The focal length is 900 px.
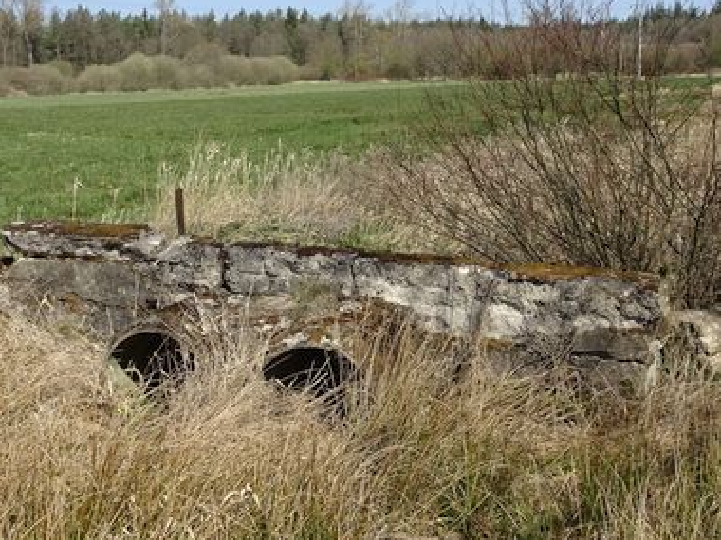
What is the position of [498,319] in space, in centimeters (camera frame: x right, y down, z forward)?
(77, 28, 513)

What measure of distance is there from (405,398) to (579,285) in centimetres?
123

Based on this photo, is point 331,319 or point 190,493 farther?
point 331,319

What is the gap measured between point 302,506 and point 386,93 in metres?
53.0

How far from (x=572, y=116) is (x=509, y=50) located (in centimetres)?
63

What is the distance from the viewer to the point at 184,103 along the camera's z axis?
55.3 metres

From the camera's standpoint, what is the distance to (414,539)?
349cm

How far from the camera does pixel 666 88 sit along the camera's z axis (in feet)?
19.5

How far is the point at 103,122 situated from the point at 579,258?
3270 centimetres

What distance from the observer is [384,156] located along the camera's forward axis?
32.9 ft

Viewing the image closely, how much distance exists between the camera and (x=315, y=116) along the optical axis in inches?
1415

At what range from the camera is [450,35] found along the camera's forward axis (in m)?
6.68

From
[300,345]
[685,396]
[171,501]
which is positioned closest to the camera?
[171,501]

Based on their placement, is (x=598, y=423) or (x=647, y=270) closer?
(x=598, y=423)

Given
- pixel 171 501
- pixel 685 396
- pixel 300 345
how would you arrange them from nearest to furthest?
pixel 171 501 < pixel 685 396 < pixel 300 345

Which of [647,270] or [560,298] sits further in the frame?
[647,270]

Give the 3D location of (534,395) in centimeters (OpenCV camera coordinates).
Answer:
(91, 66, 481)

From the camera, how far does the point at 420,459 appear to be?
4044mm

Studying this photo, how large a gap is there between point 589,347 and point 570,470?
3.45 feet

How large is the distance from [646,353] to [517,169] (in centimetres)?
199

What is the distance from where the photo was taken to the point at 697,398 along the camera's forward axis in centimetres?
443

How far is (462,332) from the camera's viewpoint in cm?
518

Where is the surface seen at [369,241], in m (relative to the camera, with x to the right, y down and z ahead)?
(0.07, -0.26, 7.99)
